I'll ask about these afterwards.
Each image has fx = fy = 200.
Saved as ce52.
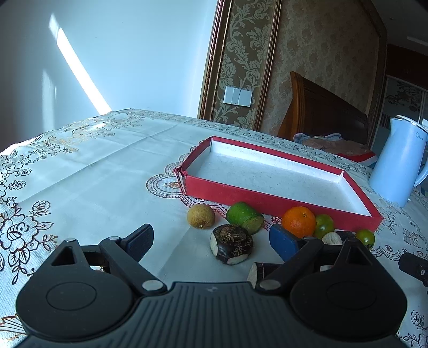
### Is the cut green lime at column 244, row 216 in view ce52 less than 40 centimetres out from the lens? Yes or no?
Yes

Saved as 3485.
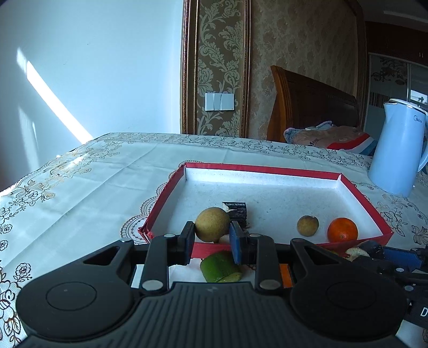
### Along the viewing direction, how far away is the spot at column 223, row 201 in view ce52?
25 centimetres, roughly.

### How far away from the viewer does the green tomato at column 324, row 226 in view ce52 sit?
It's about 21 centimetres away.

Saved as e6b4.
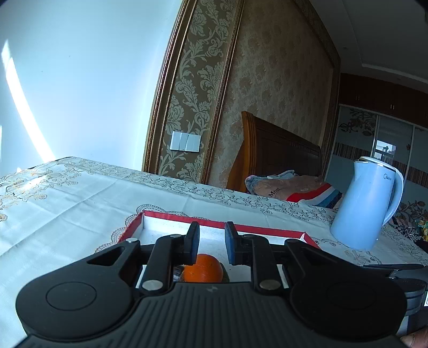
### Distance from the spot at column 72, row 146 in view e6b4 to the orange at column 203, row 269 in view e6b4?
Looks like 80 centimetres.

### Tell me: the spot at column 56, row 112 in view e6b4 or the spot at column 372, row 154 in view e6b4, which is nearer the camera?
The spot at column 56, row 112 in view e6b4 is closest.

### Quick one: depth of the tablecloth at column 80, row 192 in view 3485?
The camera is 31 centimetres from the tablecloth at column 80, row 192 in view 3485.

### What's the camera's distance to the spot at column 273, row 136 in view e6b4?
Its depth is about 147 centimetres.

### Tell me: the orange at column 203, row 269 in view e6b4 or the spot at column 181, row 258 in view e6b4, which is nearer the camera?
Pretty sure it's the spot at column 181, row 258 in view e6b4.

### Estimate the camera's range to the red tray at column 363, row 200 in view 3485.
Roughly 26 centimetres.

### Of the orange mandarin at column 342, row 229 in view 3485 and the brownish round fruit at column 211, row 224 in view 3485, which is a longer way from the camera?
It's the orange mandarin.

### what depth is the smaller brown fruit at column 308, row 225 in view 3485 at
23 centimetres.

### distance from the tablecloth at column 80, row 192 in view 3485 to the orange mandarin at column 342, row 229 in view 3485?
That's roughly 42 centimetres.

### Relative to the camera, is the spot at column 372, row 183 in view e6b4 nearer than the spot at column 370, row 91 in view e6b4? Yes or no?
Yes

